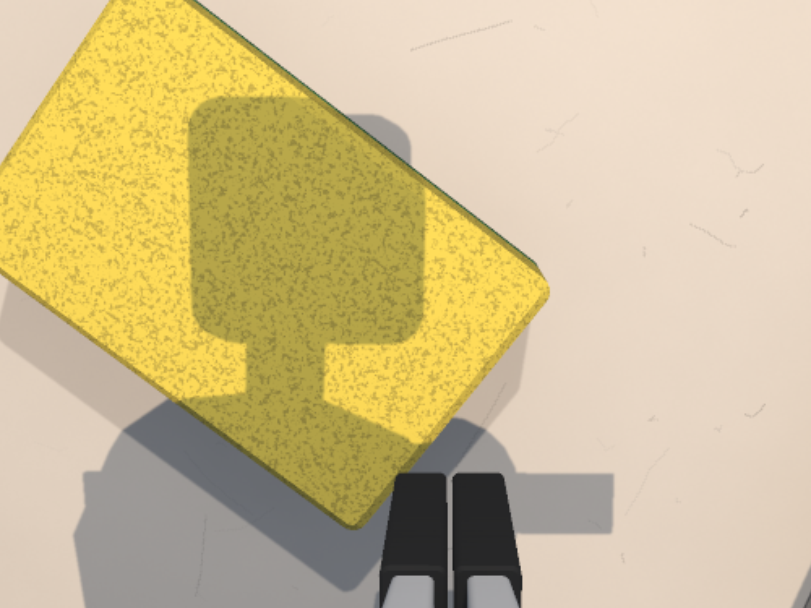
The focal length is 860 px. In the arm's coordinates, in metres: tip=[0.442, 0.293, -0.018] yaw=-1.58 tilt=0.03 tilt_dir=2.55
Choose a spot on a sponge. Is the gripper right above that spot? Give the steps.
Sponge: pixel (252, 252)
Going straight down, the gripper lands at: (452, 431)
Offset right in the image ~ -0.037 m
Offset up in the image ~ 0.046 m
Image right, in the arm's axes = (cos(yaw), sin(yaw)) = (cos(-1.58), sin(-1.58)) = (-0.009, -1.000)
Image up, in the arm's axes = (-sin(yaw), cos(yaw)) = (1.000, -0.009)
Move = offset right * image right + offset up * image up = -0.037 * (-0.009, -1.000) + 0.046 * (1.000, -0.009) = (0.046, 0.037) m
New position = tip + move = (0.442, 0.293) + (0.046, 0.037) = (0.488, 0.330) m
Length of the move = sqrt(0.046**2 + 0.037**2) = 0.059 m
Lined up (within 0.02 m)? 0.059 >= 0.02, so no
